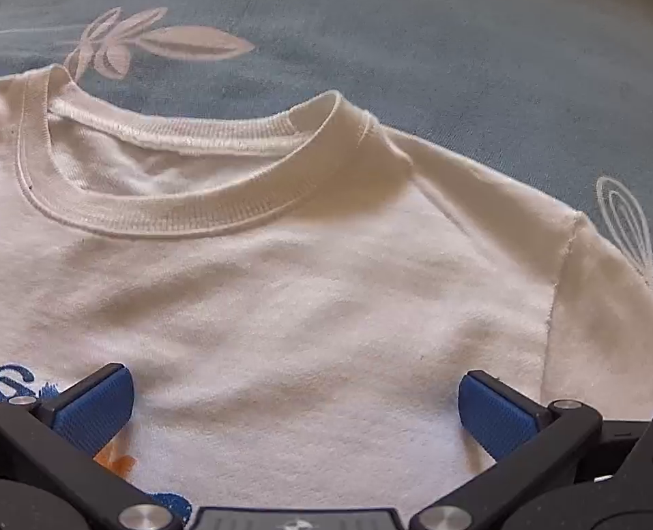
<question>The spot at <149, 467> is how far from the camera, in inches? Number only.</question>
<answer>5.3</answer>
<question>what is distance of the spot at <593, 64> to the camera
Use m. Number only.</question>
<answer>0.276</answer>
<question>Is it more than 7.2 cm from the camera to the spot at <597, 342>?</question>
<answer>yes</answer>
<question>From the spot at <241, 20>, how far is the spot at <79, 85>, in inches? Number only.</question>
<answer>4.0</answer>
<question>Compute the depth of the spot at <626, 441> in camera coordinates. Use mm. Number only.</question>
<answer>81</answer>
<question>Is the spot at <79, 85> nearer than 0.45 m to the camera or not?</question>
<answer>yes</answer>
